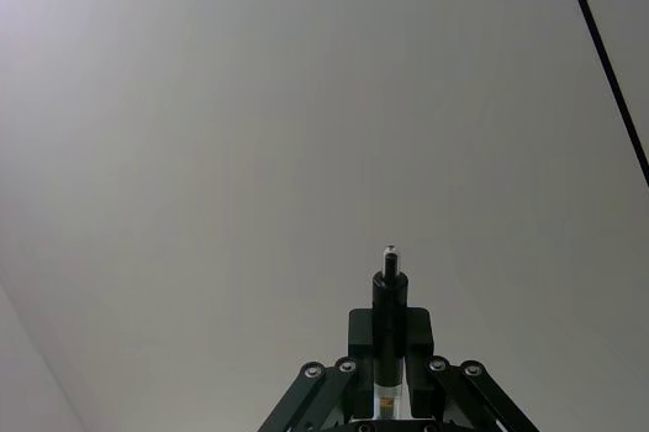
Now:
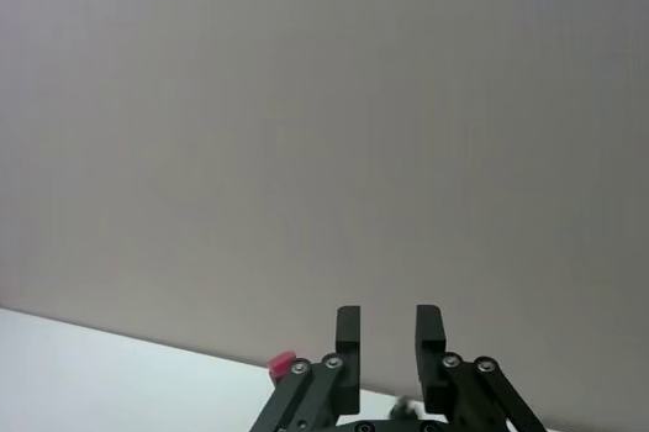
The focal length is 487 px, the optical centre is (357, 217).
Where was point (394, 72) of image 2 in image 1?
[383, 212]
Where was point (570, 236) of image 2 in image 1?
[549, 313]
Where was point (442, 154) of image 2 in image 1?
[434, 266]
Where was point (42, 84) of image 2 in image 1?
[120, 258]
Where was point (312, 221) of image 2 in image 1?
hidden
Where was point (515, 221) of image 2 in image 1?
[503, 308]
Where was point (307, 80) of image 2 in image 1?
[322, 227]
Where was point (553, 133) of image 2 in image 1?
[510, 238]
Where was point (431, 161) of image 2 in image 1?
[427, 272]
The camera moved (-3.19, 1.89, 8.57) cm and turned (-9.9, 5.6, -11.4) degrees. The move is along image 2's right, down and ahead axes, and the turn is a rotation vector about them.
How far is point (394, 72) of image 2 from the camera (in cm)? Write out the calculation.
Match in image 1: (383, 212)
Lens distortion: small
With the camera's turn undone = (383, 212) rotated by (9.9, -5.6, 11.4) degrees = (345, 128)
Parallax in y = 128 - 72 = 56 px
Pixels from centre = 128 - 217 = -89 px
Depth = (focal length * move down - pixels from centre * move ahead) / parallax = (487 * 1.89 - (-89) * 8.57) / 56 = (920.43 - (-762.73)) / 56 = 1683.16 / 56 = 30.1 cm
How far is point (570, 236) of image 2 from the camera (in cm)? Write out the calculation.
Match in image 1: (549, 313)
Lens distortion: small
With the camera's turn undone = (549, 313) rotated by (9.9, -5.6, 11.4) degrees = (479, 256)
Parallax in x = 479 - 570 = -91 px
Pixels from centre = 479 - 357 = 122 px
Depth = (focal length * move right - pixels from centre * move ahead) / parallax = (487 * (-3.19) - 122 * 8.57) / (-91) = (-1553.53 - 1045.54) / (-91) = -2599.07 / (-91) = 28.6 cm
